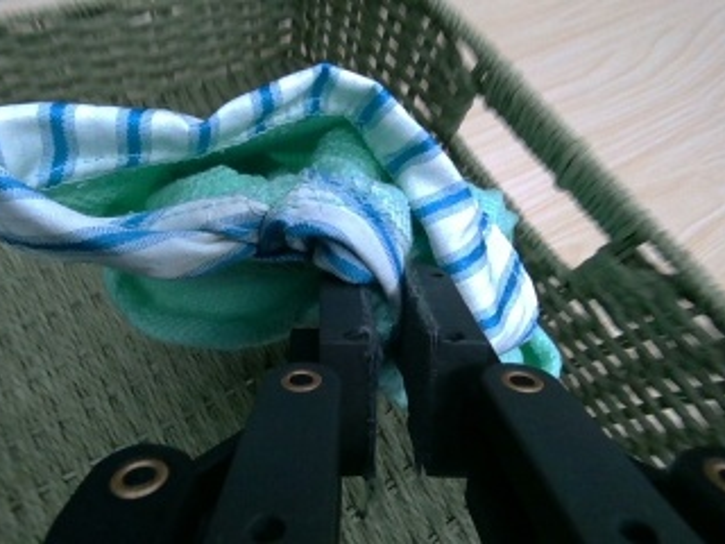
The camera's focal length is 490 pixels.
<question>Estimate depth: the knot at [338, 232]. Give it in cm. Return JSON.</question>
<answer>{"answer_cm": 9.5}</answer>
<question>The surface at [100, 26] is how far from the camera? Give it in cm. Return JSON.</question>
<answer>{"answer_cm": 24.5}</answer>
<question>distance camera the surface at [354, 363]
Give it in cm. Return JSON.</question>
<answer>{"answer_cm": 7.8}</answer>
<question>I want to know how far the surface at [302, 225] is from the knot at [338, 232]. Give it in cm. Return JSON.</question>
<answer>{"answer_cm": 0.7}</answer>
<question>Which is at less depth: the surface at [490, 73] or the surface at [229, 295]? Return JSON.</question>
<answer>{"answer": "surface at [229, 295]"}</answer>
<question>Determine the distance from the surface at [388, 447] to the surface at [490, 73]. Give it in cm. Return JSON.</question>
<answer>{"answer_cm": 16.6}</answer>
